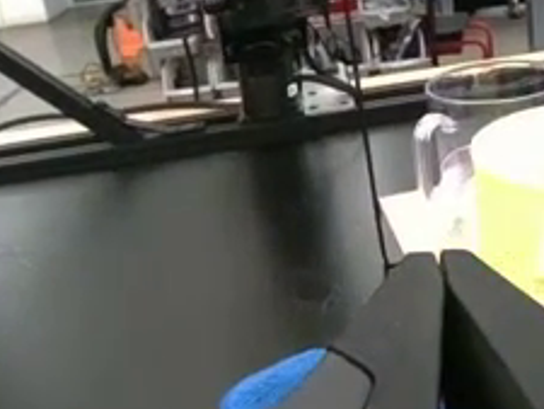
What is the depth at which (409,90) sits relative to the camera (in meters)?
0.796

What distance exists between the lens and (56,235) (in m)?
0.650

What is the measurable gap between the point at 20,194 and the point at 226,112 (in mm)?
213

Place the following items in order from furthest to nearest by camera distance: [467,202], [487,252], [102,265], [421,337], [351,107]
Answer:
[351,107] > [102,265] > [467,202] > [487,252] > [421,337]

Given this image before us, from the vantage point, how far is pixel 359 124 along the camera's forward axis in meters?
0.762

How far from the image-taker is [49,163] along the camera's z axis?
0.794 metres

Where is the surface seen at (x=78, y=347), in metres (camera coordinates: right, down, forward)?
(-0.113, 0.084, 0.488)

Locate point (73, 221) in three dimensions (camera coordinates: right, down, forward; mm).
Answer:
(-161, 13, 670)

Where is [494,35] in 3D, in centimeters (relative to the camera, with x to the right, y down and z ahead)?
(98.9, -75.0, 334.1)

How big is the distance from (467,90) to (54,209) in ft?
1.373

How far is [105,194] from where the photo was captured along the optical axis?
71.8cm

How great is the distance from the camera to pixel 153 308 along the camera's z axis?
513 millimetres

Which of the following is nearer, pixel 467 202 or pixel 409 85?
pixel 467 202

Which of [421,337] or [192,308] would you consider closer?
[421,337]

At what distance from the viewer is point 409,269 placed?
96 mm

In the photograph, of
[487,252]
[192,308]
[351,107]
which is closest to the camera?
[487,252]

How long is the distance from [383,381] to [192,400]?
0.364m

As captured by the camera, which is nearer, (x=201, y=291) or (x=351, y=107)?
(x=201, y=291)

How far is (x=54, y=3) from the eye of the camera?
5.156 m

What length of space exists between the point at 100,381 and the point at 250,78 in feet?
1.282

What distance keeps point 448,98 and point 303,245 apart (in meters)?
0.188

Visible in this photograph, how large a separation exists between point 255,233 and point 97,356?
15.8 centimetres

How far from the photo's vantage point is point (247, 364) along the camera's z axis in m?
0.437
